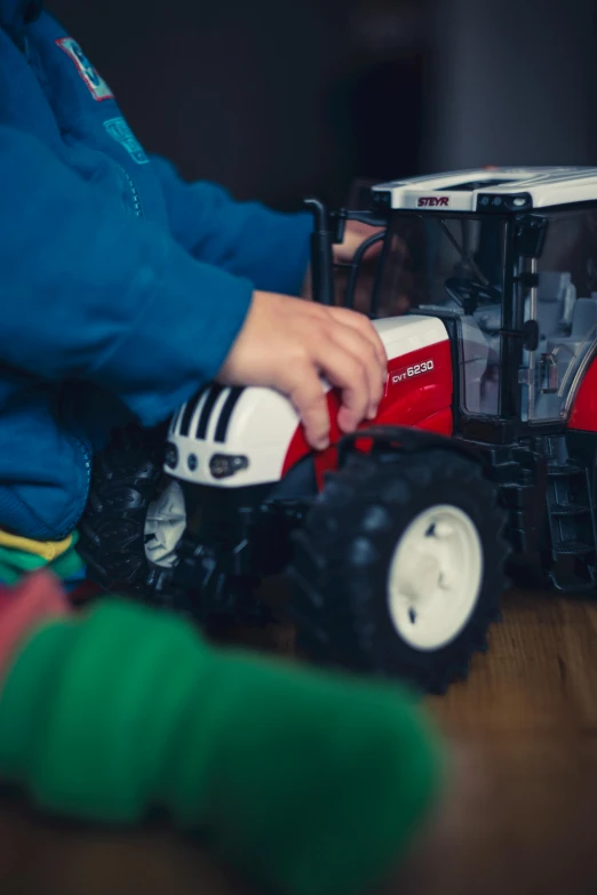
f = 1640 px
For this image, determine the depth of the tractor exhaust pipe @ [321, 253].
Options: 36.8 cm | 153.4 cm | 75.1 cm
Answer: 75.1 cm
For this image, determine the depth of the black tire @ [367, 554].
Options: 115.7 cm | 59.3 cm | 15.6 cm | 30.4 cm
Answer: 59.3 cm
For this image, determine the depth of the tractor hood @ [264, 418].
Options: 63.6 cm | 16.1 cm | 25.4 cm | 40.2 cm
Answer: 63.6 cm
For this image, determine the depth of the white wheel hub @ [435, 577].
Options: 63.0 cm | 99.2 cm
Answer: 63.0 cm
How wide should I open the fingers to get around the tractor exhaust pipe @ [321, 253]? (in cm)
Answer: 0.9 cm
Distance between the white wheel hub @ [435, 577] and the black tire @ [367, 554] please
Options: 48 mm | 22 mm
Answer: 48 mm
